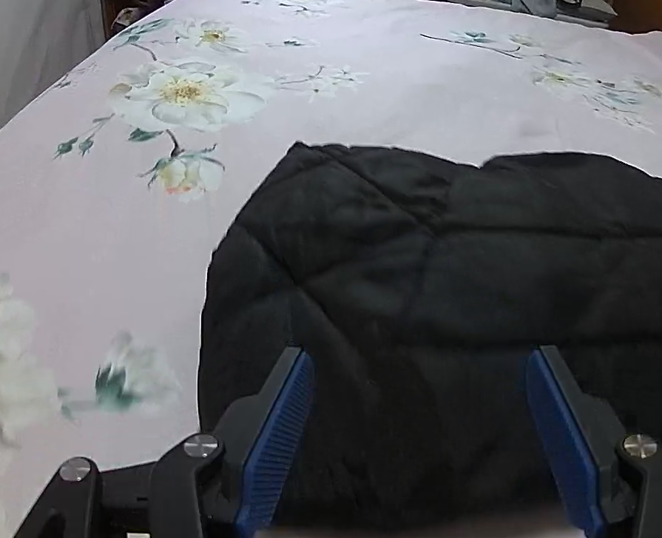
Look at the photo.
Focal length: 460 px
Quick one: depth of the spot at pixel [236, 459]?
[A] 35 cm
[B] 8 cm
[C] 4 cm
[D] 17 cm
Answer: B
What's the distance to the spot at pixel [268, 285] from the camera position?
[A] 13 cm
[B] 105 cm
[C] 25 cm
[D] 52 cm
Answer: C
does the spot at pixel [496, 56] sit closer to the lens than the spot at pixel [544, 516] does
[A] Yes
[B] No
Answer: B
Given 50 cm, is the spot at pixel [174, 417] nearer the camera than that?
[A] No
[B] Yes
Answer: B
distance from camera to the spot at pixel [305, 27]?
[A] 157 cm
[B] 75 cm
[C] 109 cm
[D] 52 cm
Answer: B
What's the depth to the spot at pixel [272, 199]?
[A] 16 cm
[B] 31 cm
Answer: B
